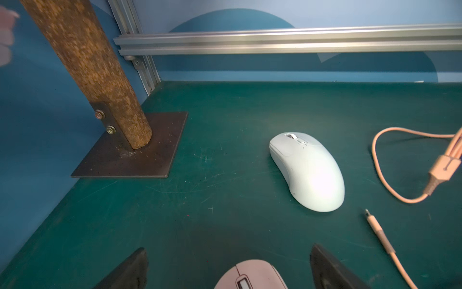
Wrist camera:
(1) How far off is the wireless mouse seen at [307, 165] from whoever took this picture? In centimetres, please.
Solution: about 18.8 cm
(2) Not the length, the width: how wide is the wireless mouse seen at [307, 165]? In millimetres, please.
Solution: about 60 mm
